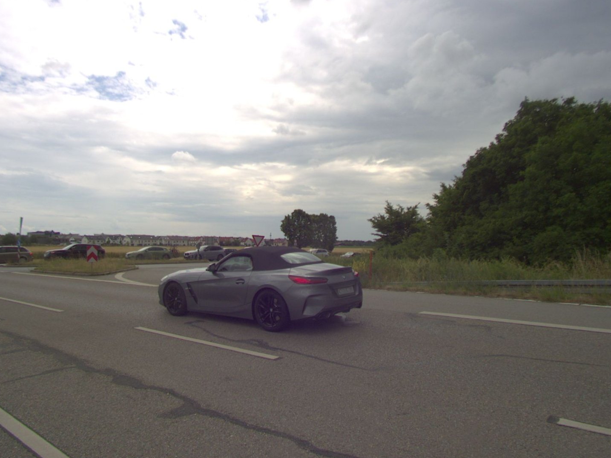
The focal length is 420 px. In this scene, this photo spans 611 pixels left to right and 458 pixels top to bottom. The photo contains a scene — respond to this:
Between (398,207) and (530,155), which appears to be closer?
(530,155)

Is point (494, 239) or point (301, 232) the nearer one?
point (494, 239)

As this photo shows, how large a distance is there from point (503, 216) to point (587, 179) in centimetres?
383

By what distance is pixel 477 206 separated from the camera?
86.3 ft

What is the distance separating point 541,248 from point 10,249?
33637 mm

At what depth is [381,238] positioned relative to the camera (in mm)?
45930

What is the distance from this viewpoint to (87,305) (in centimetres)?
988

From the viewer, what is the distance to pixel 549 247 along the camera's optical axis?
62.1 ft

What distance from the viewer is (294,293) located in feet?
20.8

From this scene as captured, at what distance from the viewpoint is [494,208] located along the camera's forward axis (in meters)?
24.1

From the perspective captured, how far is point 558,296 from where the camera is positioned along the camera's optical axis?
10082 mm

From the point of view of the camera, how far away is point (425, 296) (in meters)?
6.57

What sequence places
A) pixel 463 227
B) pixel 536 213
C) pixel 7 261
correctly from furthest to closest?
pixel 7 261 > pixel 463 227 > pixel 536 213

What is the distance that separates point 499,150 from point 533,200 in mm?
5335

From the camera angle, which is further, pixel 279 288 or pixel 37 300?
pixel 37 300

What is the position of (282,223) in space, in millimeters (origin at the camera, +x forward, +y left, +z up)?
(75061, 4151, 1006)

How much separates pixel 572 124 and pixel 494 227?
7.60 m

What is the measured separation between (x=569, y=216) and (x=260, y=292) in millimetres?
17050

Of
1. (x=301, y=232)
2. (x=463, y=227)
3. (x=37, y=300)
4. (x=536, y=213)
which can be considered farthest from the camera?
(x=301, y=232)

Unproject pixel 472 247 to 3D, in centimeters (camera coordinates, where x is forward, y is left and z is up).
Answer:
(2229, -834, -90)

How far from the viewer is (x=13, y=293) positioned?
1271 centimetres

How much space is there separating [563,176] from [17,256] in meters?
32.4

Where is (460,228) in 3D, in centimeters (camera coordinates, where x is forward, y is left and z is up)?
(2590, -904, 0)
